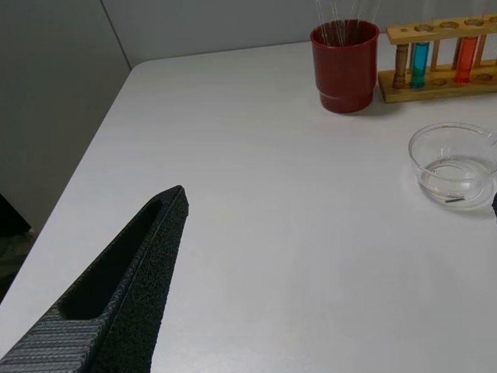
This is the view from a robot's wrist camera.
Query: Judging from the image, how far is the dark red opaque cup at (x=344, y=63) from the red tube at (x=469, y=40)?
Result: That's roughly 15.4 cm.
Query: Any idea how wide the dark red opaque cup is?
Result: Roughly 7.3 cm.
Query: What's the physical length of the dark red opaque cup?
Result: 11.1 cm end to end.
